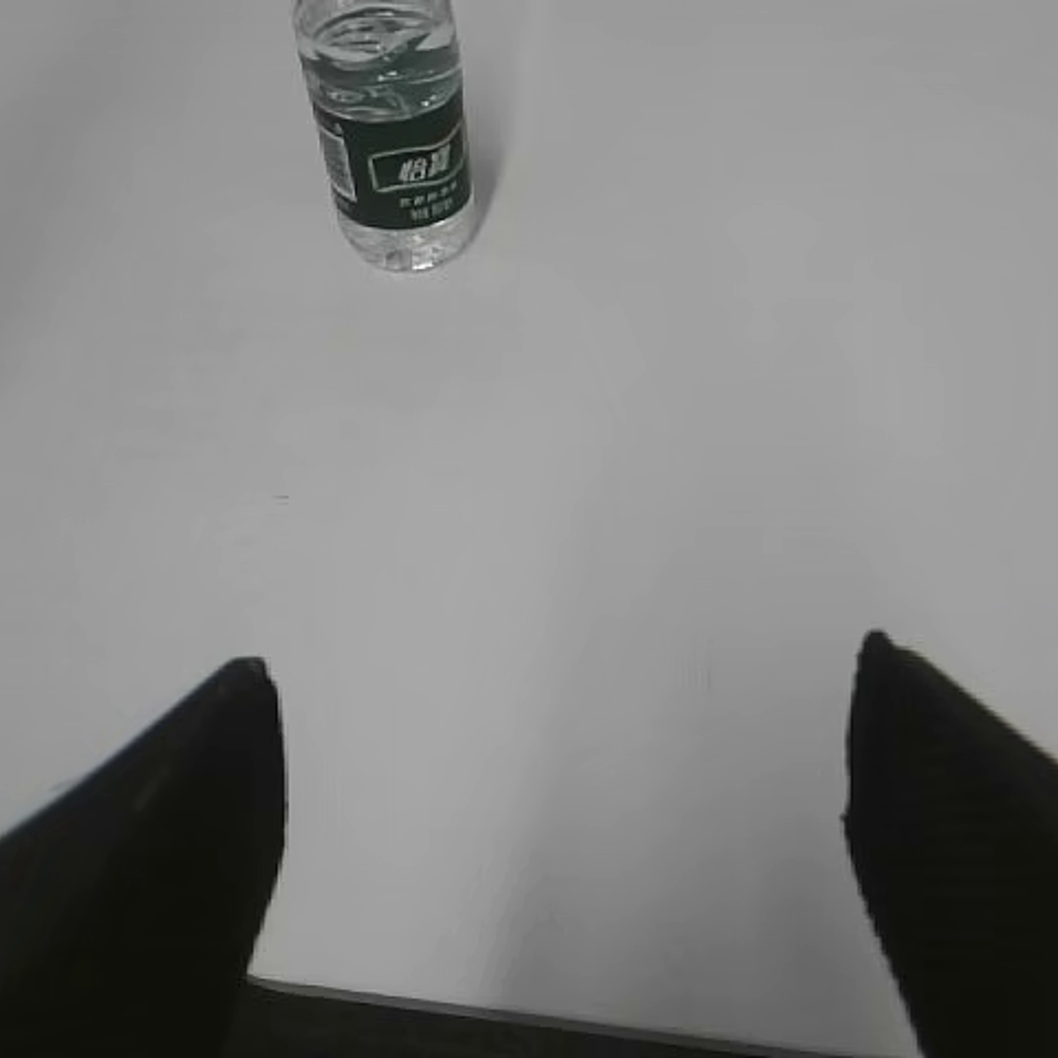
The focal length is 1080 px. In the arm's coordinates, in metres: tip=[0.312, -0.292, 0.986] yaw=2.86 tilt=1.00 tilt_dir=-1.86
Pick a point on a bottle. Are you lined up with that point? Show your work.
Bottle: at (389, 131)
Spot straight below the gripper: (555, 1008)
Gap right in the image: about -0.061 m
Gap up in the image: about 0.300 m
Image right, in the arm's axes = (cos(yaw), sin(yaw)) = (cos(2.86), sin(2.86)) = (-0.961, 0.278)
Image up, in the arm's axes = (-sin(yaw), cos(yaw)) = (-0.278, -0.961)
Move = gap right * image right + gap up * image up = -0.061 * (-0.961, 0.278) + 0.300 * (-0.278, -0.961) = (-0.025, -0.305) m
Target = tip + move = (0.312, -0.292) + (-0.025, -0.305) = (0.287, -0.597) m
Distance to move = sqrt((-0.025)^2 + (-0.305)^2) = 0.306 m
Lined up (within 0.02 m)? 0.306 >= 0.02, so no
